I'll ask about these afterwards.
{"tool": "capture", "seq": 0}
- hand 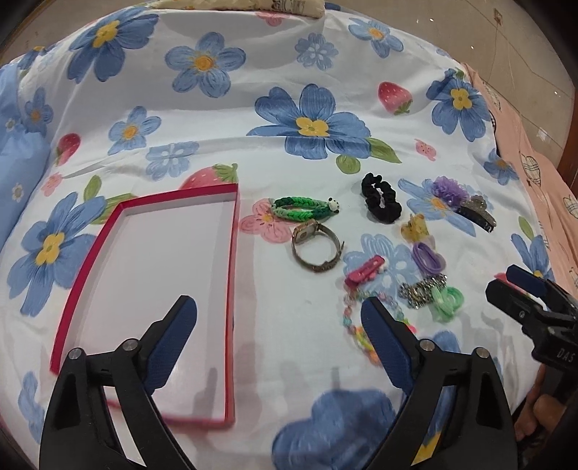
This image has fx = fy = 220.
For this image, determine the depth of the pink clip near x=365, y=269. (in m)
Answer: 0.229
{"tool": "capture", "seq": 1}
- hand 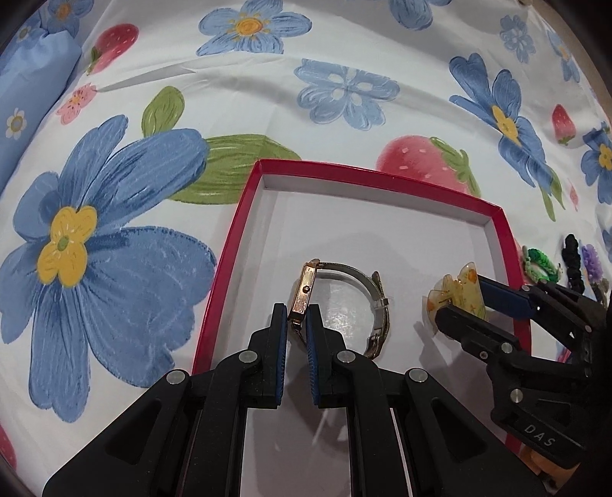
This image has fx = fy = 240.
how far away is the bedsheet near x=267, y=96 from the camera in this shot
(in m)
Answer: 0.192
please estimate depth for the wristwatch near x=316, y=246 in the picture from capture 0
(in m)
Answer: 0.258
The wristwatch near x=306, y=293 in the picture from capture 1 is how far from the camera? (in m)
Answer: 0.119
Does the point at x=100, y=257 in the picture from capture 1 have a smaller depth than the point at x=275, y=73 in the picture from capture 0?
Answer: yes
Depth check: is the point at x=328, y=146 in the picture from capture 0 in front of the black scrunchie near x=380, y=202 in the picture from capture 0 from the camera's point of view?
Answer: no
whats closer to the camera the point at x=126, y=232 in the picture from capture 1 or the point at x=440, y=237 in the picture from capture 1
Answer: point at x=126, y=232 in the picture from capture 1
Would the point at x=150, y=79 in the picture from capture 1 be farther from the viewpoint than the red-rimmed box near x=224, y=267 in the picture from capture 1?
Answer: yes
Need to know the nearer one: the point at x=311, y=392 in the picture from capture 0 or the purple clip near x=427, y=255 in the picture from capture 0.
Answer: point at x=311, y=392 in the picture from capture 0
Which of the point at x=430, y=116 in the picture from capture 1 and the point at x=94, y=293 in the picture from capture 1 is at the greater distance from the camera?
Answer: point at x=430, y=116 in the picture from capture 1
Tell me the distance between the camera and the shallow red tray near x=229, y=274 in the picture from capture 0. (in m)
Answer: 0.201
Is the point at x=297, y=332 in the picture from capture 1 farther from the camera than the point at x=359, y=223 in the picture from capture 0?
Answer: no
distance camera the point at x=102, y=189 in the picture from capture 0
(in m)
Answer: 0.335
